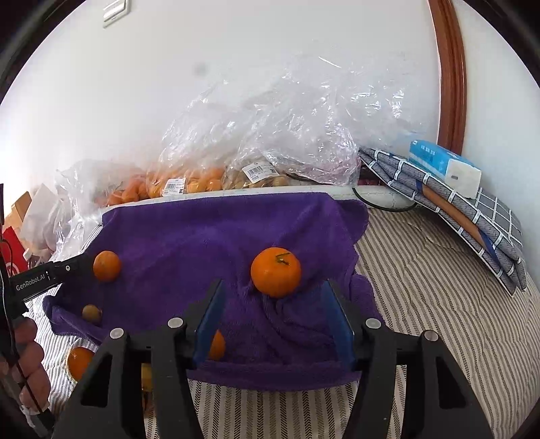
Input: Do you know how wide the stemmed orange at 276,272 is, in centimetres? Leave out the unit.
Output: 4.3
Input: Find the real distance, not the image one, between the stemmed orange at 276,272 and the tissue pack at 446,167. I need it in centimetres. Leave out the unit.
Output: 30.0
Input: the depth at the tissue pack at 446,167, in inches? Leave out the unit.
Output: 9.0
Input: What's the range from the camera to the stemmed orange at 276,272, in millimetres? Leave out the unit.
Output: 161
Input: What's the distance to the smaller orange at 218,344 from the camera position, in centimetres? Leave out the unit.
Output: 12.0
